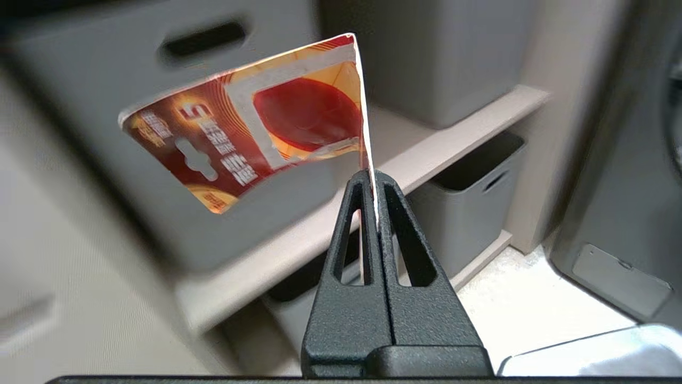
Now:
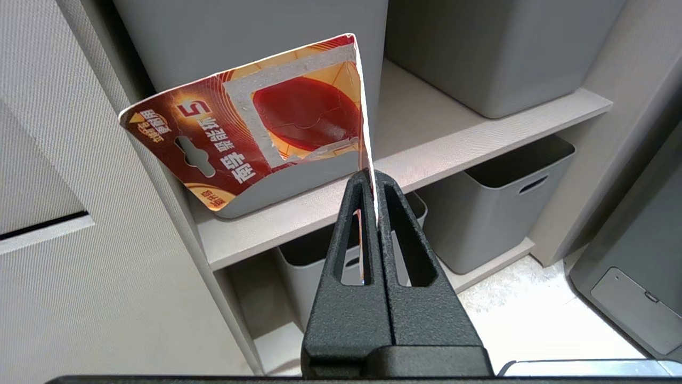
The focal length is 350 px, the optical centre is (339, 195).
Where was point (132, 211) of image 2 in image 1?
[101, 295]
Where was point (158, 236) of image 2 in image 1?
[132, 313]
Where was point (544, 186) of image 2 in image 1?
[506, 181]
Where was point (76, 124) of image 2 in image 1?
[26, 224]
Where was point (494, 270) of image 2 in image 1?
[479, 268]
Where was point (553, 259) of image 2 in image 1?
[532, 245]
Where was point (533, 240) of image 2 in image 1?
[510, 232]
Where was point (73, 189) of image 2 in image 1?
[33, 287]
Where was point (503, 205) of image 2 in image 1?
[472, 206]
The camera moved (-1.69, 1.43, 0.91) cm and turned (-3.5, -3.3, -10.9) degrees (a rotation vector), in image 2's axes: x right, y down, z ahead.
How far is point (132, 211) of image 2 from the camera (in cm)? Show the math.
Same point in image 1: (101, 295)
Lens distortion: small
Without the rotation = (101, 295) rotated by (3.5, 3.3, 10.9) degrees = (120, 227)
Shift in y = 227 − 211 = 16 px
Pixels from centre = 227 − 195 = 32 px
Depth = (focal length × move down − pixels from centre × move ahead) ÷ shift = (350 × 1.43 − 32 × 0.91) ÷ 16 = (500.5 − 29.12) ÷ 16 = 471.38 ÷ 16 = 29.5 cm
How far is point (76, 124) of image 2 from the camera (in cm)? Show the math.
Same point in image 1: (26, 224)
Lens distortion: small
Without the rotation = (26, 224) rotated by (3.5, 3.3, 10.9) degrees = (62, 147)
Shift in y = 147 − 124 = 23 px
Pixels from centre = 147 − 195 = -48 px
Depth = (focal length × move down − pixels from centre × move ahead) ÷ shift = (350 × 1.43 − (-48) × 0.91) ÷ 23 = (500.5 − (-43.68)) ÷ 23 = 544.18 ÷ 23 = 23.7 cm
